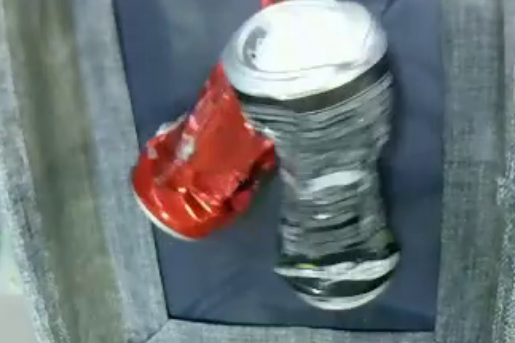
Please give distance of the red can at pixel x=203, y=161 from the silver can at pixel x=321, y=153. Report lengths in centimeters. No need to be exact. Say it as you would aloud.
five centimetres
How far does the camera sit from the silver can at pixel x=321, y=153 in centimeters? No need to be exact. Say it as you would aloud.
twenty-four centimetres
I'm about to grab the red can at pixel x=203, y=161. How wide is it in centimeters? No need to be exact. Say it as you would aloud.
six centimetres
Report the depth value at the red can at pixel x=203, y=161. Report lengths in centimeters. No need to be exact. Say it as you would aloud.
twenty-five centimetres
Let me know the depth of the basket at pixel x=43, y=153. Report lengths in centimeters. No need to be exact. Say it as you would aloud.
twenty-seven centimetres
